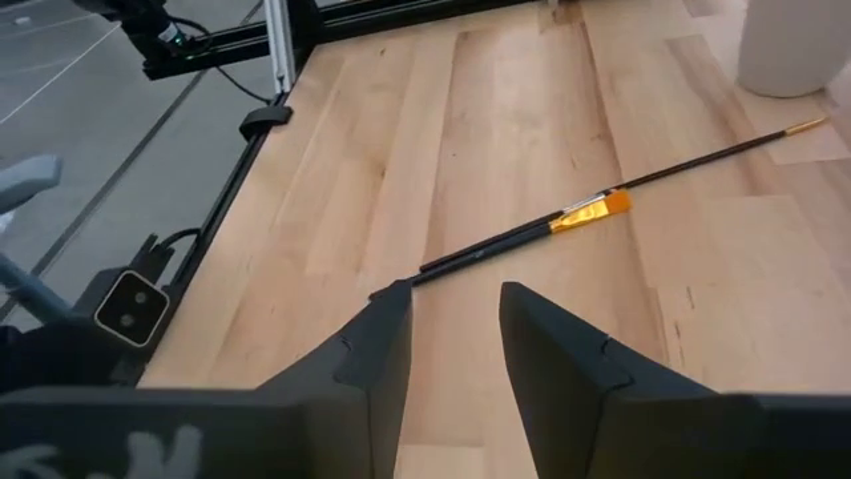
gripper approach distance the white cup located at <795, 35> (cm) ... 21.3
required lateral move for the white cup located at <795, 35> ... right
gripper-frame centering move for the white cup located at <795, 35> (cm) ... 23.3 right and 8.5 up
